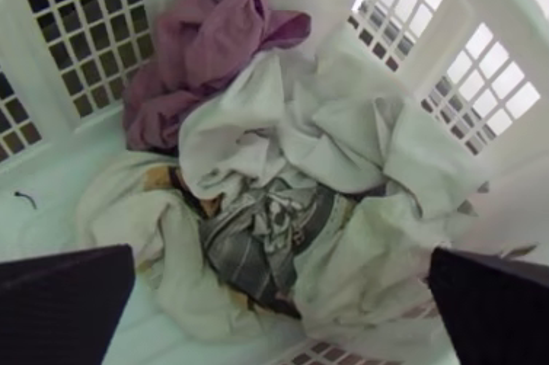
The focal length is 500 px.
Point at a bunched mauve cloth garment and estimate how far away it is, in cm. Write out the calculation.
Location: (211, 38)
Endpoints: (160, 14), (225, 89)
Size in the image = √((225 - 160)² + (89 - 14)²) = 99 px
Actual size ≈ 9.1 cm
Distance from the camera = focal length × actual size / size in the image = 500 × 9.1 / 99 = 46.0 cm
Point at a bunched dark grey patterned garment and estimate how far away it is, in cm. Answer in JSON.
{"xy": [255, 243], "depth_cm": 41.1}
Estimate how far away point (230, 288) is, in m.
0.437
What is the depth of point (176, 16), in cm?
43.2
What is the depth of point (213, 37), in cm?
42.3
